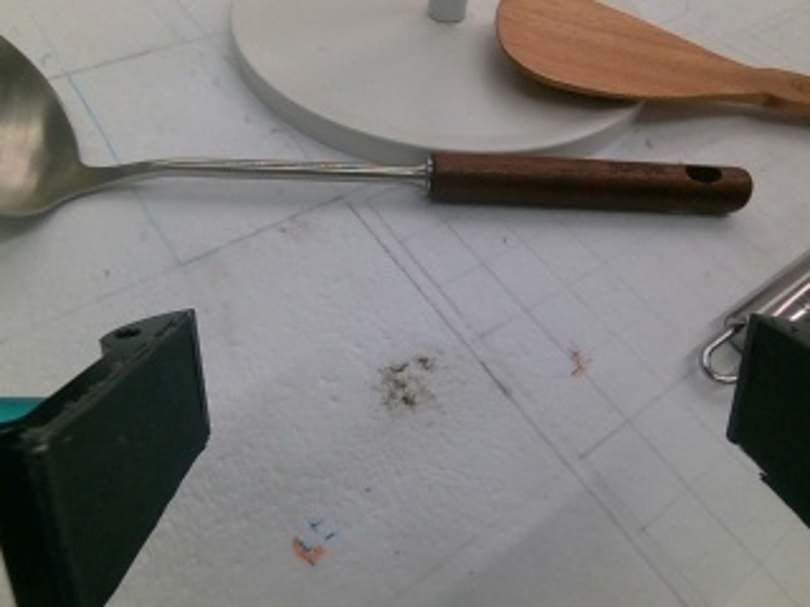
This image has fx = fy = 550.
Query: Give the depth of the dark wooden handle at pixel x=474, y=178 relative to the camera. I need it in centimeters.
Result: Around 20.3 cm.
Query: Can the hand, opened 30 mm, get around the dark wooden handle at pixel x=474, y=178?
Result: Yes.
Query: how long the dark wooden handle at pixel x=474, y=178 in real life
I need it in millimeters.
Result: Around 124 mm.
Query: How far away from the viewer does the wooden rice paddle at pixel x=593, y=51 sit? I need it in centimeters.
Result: Around 24.4 cm.
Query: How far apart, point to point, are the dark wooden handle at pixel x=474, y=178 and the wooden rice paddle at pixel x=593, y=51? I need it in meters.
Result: Around 0.097 m.
